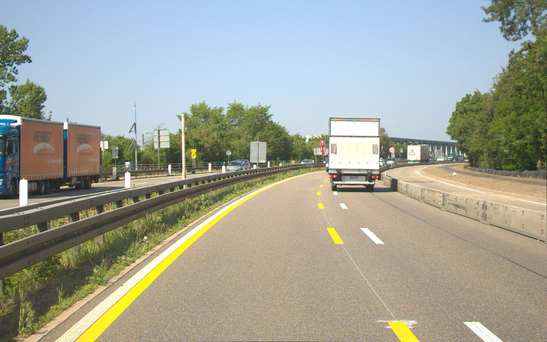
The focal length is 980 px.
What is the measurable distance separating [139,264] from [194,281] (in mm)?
1888

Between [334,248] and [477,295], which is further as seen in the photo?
[334,248]

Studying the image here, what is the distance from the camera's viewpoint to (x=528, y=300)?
1087 cm

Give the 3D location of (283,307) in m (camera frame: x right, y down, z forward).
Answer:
(0.12, 1.46, 10.22)

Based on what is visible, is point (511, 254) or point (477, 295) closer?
point (477, 295)

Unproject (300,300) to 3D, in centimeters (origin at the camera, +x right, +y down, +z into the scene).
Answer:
(32, 146, 1078)

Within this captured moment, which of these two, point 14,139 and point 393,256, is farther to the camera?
point 14,139

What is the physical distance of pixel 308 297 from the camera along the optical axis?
36.3 ft

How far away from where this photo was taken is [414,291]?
37.8 feet

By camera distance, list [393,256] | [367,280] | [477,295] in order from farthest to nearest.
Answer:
[393,256]
[367,280]
[477,295]

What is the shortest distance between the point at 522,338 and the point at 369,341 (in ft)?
4.70

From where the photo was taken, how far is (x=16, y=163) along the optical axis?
4732 cm

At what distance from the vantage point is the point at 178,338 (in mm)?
8442

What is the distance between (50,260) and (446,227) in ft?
44.7

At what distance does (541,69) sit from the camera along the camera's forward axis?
208 feet

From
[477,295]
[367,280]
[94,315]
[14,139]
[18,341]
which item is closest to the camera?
[18,341]

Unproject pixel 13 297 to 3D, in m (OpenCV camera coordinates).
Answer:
(-2.73, 1.36, 10.31)

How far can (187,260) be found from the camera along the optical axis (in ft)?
49.0

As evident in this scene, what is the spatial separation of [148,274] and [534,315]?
543 cm

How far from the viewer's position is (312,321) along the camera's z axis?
9.35 meters

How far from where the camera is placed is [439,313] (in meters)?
9.95

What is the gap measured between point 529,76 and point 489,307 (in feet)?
185

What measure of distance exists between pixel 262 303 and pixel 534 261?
6.12 meters
